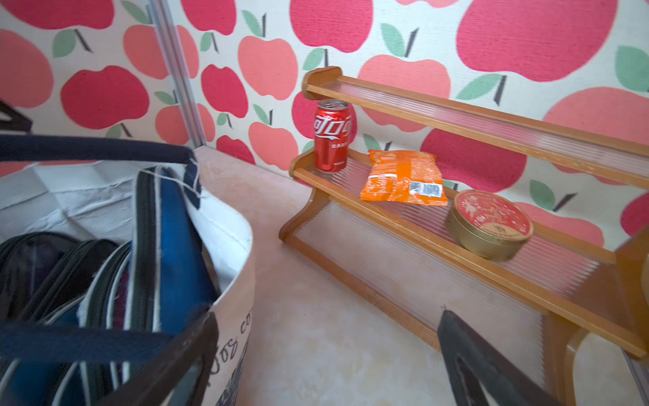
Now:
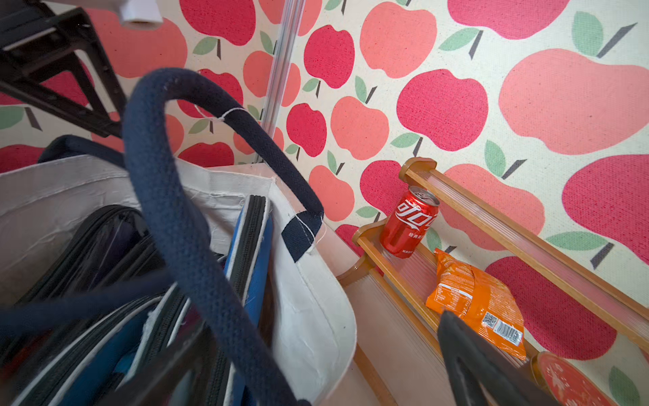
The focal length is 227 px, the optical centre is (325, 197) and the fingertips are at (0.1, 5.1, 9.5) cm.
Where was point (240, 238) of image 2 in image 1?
[137, 208]
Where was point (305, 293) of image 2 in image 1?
[215, 230]
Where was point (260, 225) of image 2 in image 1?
[153, 191]
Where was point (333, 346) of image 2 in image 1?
[245, 256]
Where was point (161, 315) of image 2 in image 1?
[91, 295]
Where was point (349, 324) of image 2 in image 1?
[250, 236]
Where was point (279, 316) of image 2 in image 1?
[210, 257]
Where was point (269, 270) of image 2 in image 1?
[192, 228]
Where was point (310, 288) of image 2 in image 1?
[216, 224]
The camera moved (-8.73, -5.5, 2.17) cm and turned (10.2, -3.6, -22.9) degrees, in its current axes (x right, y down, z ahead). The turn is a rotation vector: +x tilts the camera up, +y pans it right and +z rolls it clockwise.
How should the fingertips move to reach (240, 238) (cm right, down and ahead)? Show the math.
Match in image 1: (137, 208)
Lens distortion: small
With the camera's turn undone = (137, 208) rotated by (-10.2, 3.6, 22.9) degrees = (162, 178)
Parallax in x = 162 - 240 = -78 px
Pixels from centre = 162 - 325 = -163 px
Depth = (focal length · move right - pixels from centre · move ahead) / parallax = (227 · (-8.73) - (-163) · 2.17) / (-78) = (-1981.71 - (-353.71)) / (-78) = -1628 / (-78) = 20.9 cm
Right of the camera ≈ -7.8 cm
Down from the camera ≈ 3.5 cm
Offset = (right, down, depth) - fingertips = (-7.8, 3.5, 20.9) - (0.1, 5.1, 9.5) = (-7.9, -1.6, 11.4) cm
Would closing now pinch that exact spot? no
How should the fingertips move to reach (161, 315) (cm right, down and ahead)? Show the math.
Match in image 1: (91, 295)
Lens distortion: small
With the camera's turn undone = (91, 295) rotated by (-10.2, 3.6, 22.9) degrees = (80, 238)
Parallax in x = 80 - 161 = -81 px
Pixels from centre = 80 - 325 = -245 px
Depth = (focal length · move right - pixels from centre · move ahead) / parallax = (227 · (-8.73) - (-245) · 2.17) / (-81) = (-1981.71 - (-531.65)) / (-81) = -1450.06 / (-81) = 17.9 cm
Right of the camera ≈ -12.9 cm
Down from the camera ≈ 8.7 cm
Offset = (right, down, depth) - fingertips = (-12.9, 8.7, 17.9) - (0.1, 5.1, 9.5) = (-13.0, 3.6, 8.4) cm
Would closing now pinch that exact spot? no
